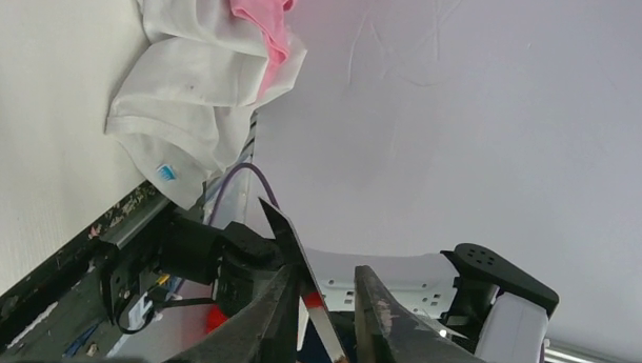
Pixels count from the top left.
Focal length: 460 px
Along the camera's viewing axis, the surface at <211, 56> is 15.2 in out.
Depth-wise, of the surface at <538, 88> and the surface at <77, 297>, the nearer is the surface at <77, 297>.
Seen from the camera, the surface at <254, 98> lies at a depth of 16.2 in.
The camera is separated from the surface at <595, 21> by 22.6 in.
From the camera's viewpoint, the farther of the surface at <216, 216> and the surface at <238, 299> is the surface at <216, 216>.
